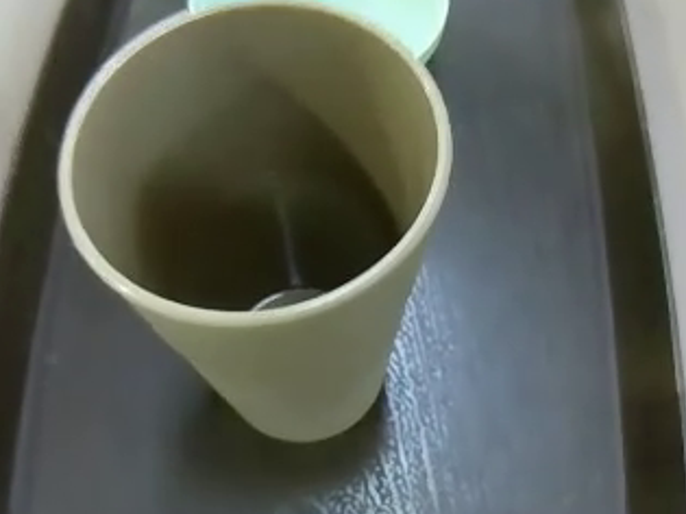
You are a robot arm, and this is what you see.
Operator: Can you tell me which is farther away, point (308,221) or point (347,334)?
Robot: Point (308,221)
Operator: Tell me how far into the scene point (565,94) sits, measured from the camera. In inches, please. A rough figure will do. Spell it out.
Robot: Fifteen inches
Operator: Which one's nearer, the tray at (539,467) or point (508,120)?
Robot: The tray at (539,467)
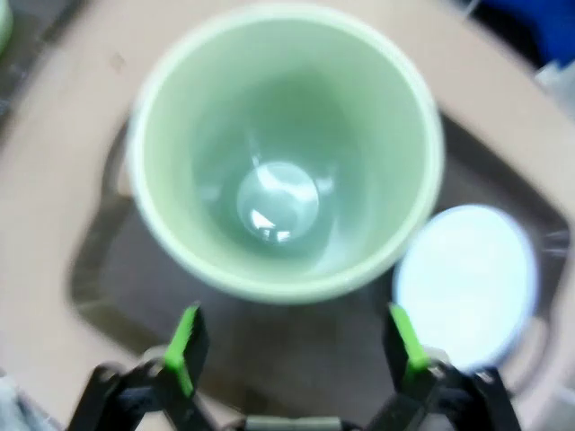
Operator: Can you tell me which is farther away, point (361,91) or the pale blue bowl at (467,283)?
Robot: The pale blue bowl at (467,283)
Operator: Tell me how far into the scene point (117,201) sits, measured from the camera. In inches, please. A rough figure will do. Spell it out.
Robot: Nine inches
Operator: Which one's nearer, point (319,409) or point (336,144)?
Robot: Point (336,144)
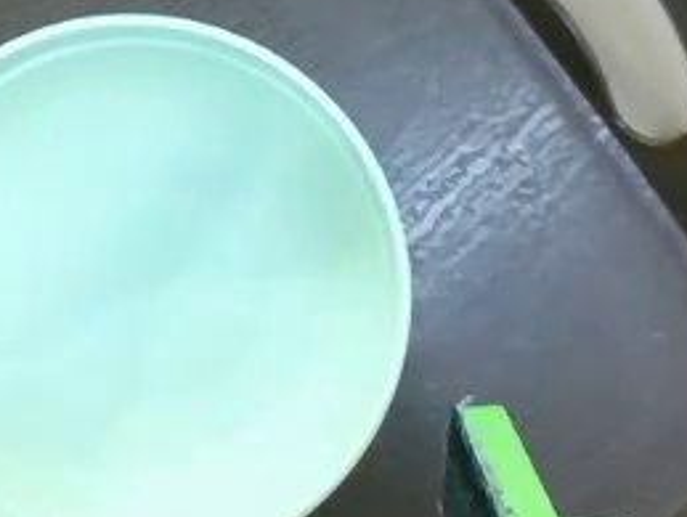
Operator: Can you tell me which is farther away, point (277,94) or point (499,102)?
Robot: Point (499,102)
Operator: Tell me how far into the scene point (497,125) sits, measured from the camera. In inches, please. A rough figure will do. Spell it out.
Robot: Ten inches
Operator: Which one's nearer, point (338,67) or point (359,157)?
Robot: Point (359,157)
